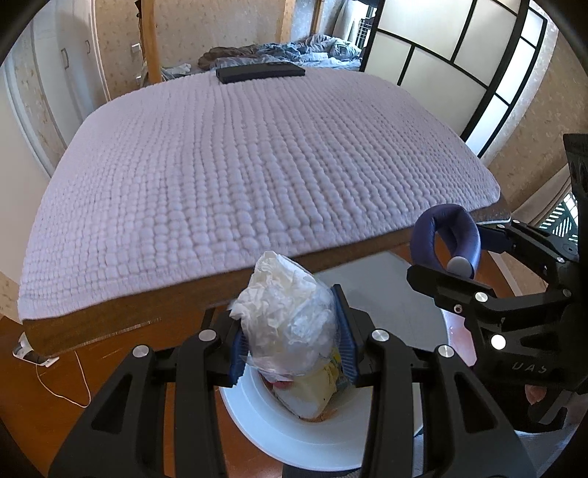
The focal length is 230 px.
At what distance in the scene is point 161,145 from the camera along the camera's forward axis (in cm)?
20.3

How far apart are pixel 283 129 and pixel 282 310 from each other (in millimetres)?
206

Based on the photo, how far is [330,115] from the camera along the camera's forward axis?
0.26 meters

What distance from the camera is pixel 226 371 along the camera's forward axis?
0.214 feet

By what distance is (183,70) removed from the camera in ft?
3.92

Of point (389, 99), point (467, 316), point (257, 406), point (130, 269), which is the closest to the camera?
point (467, 316)

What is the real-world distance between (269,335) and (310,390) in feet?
0.94

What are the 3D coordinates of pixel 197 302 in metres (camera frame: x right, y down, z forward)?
(-0.061, 0.040, 0.136)

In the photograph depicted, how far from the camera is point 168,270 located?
0.454 ft

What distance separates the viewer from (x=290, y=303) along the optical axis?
0.308 feet

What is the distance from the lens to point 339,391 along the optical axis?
34.7cm

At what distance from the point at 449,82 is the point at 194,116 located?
1207mm

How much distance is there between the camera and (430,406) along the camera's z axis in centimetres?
5.0

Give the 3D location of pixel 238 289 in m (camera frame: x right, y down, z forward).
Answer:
(-0.034, 0.032, 0.144)

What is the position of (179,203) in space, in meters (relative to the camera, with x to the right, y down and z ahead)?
(-0.090, -0.031, 0.165)

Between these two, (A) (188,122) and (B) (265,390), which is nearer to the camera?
(A) (188,122)

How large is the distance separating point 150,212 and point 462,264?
8.75 inches

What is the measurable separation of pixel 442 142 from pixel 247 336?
0.39m

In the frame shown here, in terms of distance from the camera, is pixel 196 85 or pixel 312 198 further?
pixel 196 85

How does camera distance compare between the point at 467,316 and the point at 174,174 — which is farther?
the point at 174,174

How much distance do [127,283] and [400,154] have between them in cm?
30.2

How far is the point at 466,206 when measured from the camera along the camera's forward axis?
208mm

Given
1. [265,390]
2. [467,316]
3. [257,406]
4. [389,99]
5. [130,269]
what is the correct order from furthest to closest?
1. [389,99]
2. [265,390]
3. [257,406]
4. [130,269]
5. [467,316]
